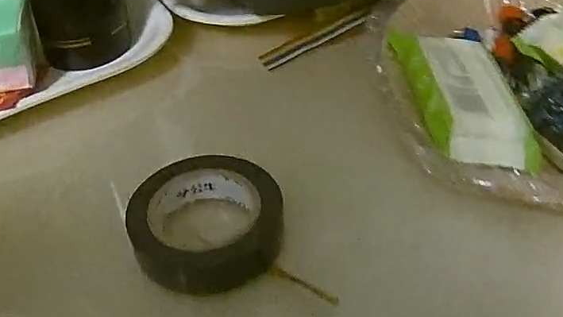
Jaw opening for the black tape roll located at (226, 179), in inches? About 2.8 inches
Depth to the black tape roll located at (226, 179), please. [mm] About 285 millimeters
